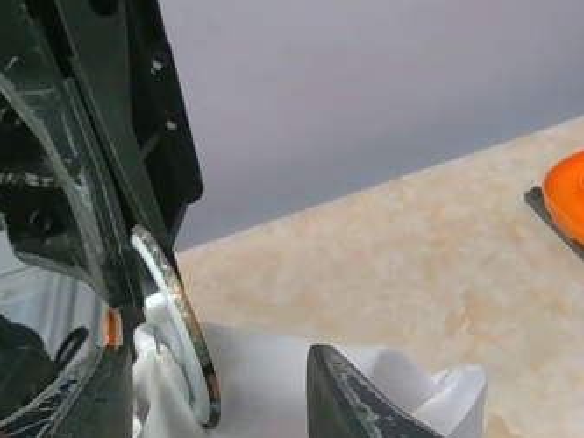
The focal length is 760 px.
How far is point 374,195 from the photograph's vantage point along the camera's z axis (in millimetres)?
748

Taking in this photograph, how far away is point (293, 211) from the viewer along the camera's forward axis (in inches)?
32.89

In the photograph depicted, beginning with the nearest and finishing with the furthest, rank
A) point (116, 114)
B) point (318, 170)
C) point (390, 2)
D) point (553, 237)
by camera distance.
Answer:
point (116, 114)
point (553, 237)
point (390, 2)
point (318, 170)

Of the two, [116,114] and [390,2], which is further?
[390,2]

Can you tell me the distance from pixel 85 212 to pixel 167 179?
7.0cm

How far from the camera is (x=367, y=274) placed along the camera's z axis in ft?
2.161

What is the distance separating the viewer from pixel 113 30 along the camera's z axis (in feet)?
0.613

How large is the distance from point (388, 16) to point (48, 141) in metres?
0.609

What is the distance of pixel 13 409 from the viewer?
19.02 inches

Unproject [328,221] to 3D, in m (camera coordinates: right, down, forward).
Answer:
(0.034, 0.003, 0.735)

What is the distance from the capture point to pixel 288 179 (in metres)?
0.813

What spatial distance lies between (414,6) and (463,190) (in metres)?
0.180

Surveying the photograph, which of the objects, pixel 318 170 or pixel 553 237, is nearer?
pixel 553 237

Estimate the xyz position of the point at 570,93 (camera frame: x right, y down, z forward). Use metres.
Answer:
(0.284, -0.128, 0.807)

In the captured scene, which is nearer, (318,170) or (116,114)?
(116,114)

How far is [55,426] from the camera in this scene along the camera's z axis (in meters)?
0.096

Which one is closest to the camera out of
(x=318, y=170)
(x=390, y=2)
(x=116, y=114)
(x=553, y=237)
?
(x=116, y=114)

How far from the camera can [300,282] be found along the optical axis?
672mm

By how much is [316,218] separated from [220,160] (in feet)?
0.406

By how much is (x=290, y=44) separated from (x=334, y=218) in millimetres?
171

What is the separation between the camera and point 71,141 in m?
0.167

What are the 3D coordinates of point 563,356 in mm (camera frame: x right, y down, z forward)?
(185, 95, 530)

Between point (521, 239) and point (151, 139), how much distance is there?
475mm
